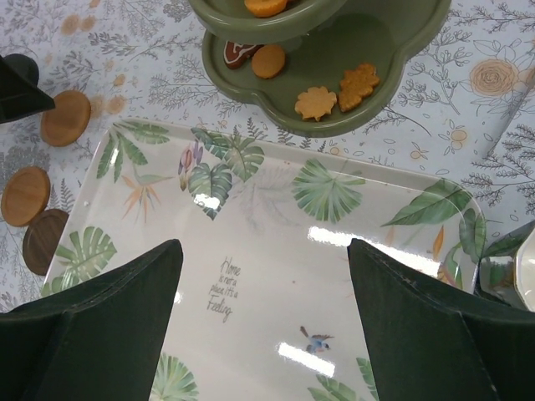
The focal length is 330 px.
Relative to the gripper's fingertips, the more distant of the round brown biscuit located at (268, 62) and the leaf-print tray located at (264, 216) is the round brown biscuit.
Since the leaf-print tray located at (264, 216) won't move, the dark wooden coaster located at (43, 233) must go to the right in the image to meet it.
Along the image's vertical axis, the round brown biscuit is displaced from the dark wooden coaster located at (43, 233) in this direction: up.
